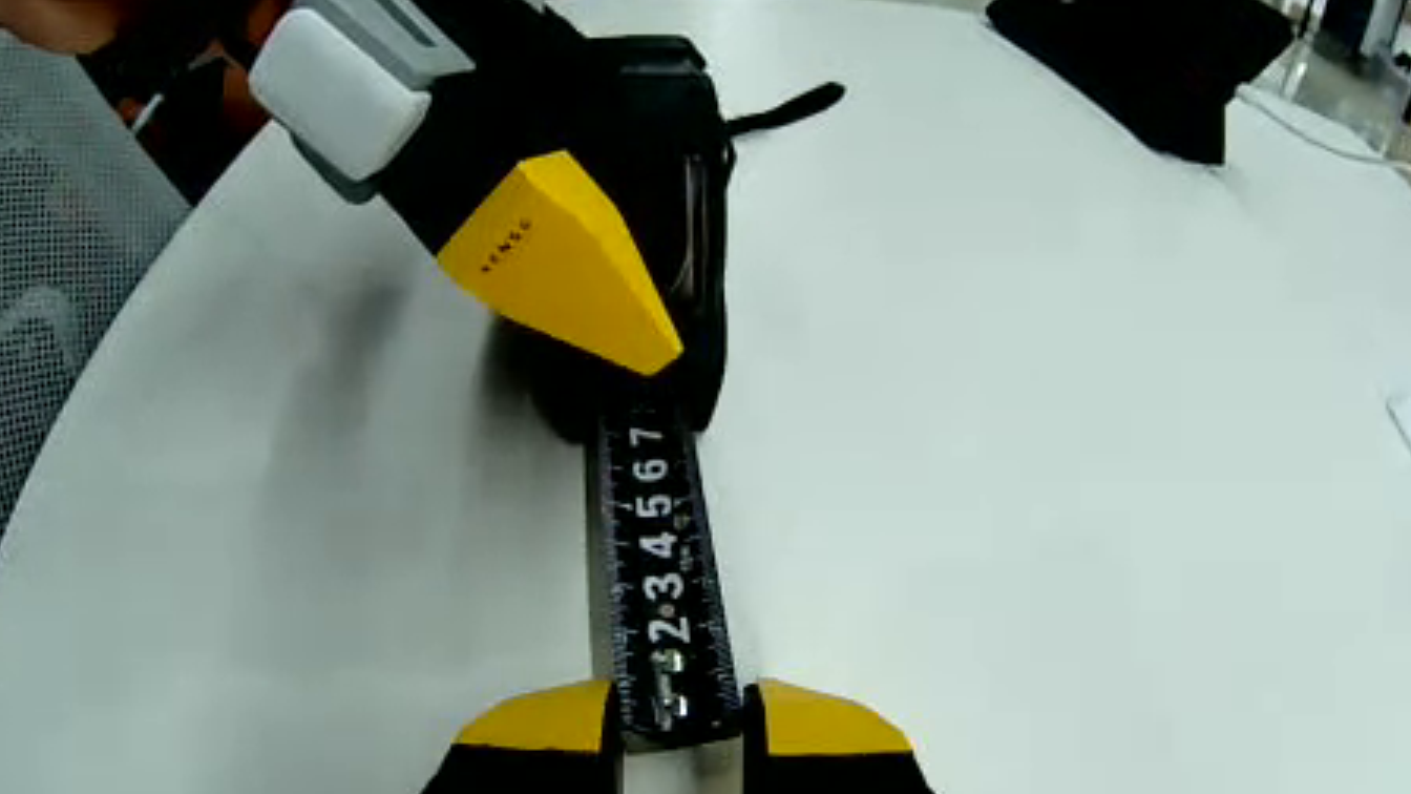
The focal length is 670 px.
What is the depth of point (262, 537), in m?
0.15
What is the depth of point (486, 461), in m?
0.17
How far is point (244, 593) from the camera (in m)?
0.14
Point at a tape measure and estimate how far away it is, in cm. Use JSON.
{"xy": [653, 530], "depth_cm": 13.2}
